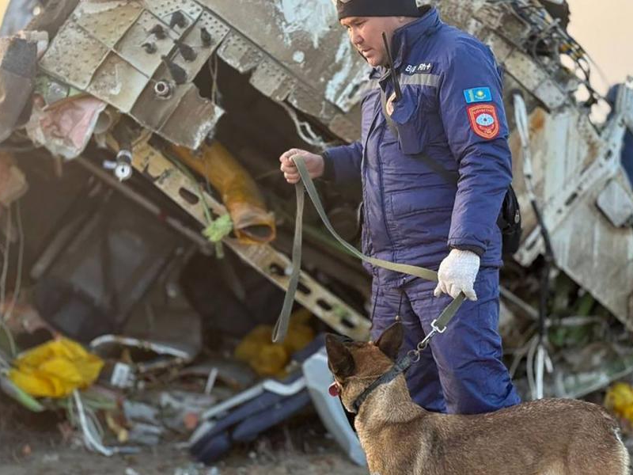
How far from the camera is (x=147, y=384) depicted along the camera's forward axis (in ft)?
20.4

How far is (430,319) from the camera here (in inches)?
144

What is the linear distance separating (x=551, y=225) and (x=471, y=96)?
2100 millimetres

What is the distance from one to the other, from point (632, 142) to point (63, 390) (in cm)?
466

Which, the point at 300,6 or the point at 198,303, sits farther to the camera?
the point at 198,303

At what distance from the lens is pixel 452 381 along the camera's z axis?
11.9 feet

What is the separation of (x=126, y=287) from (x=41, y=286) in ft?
1.71

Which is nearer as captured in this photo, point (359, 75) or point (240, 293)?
point (359, 75)

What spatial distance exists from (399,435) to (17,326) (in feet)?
11.7

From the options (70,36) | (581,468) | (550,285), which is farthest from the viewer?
(550,285)

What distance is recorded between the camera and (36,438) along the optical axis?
18.5 ft

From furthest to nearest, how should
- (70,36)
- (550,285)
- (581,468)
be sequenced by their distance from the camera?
(550,285) → (70,36) → (581,468)

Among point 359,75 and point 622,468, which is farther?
point 359,75

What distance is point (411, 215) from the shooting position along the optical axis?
3.70 m

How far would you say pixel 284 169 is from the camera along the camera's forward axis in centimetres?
403

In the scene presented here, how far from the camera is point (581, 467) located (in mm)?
3235

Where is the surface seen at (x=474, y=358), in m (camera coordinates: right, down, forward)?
(0.55, 0.42, 3.58)

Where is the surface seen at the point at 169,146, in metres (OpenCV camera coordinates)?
(-0.73, -0.46, 5.23)

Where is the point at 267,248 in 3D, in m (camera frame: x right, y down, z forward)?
(-0.25, 0.06, 5.37)

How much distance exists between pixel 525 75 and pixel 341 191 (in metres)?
1.11

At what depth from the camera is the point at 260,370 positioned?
6427mm

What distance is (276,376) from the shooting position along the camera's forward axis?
6303mm

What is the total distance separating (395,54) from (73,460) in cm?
293
